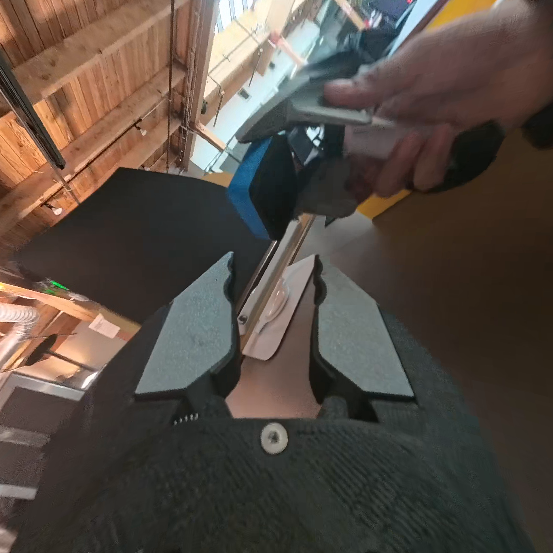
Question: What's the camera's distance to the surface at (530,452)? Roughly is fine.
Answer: Around 0.11 meters.

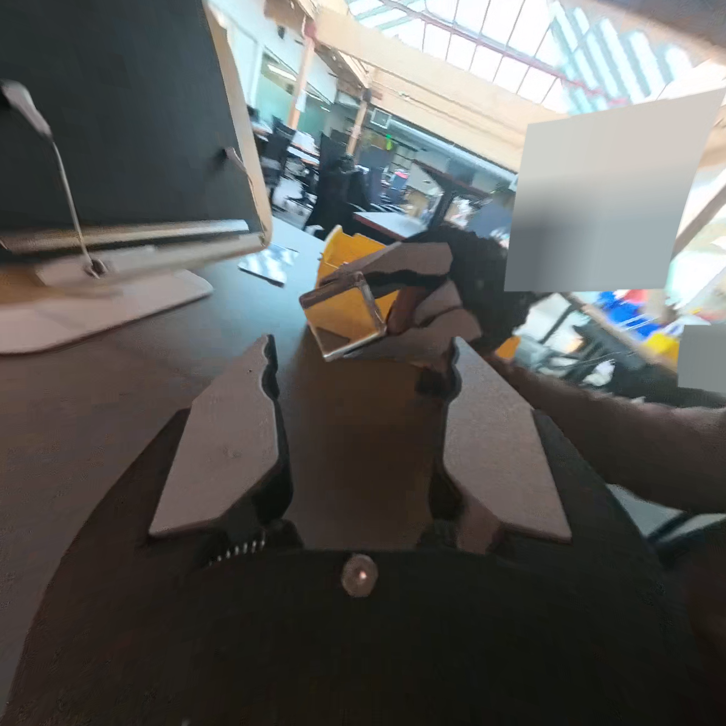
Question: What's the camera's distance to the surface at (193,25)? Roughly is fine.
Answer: Around 0.28 meters.

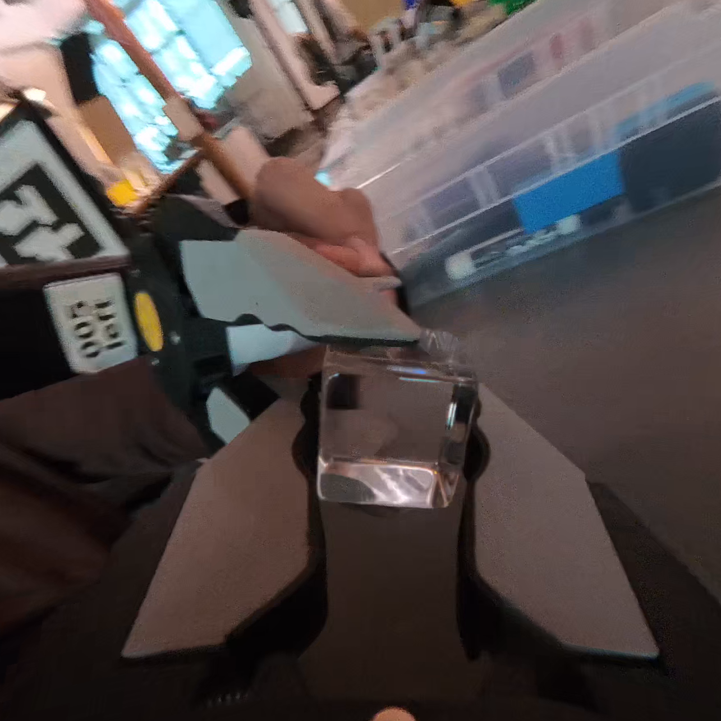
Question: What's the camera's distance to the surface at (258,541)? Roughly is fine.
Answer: Around 0.08 meters.

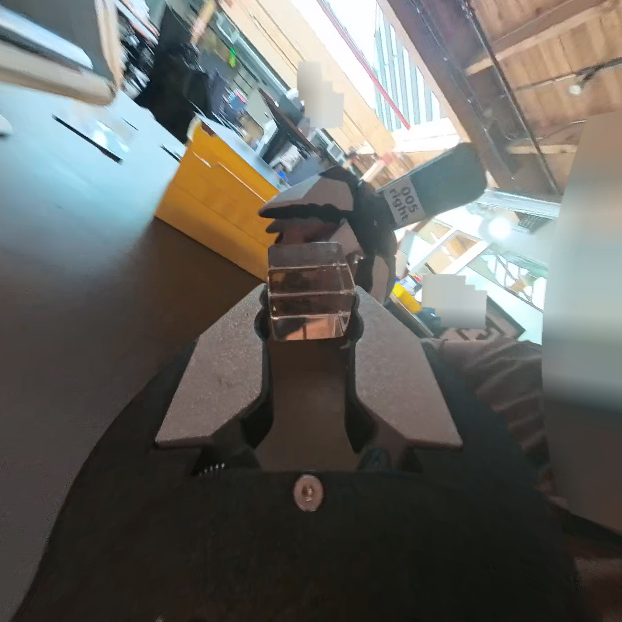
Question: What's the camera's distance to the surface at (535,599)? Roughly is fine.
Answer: Around 0.04 meters.

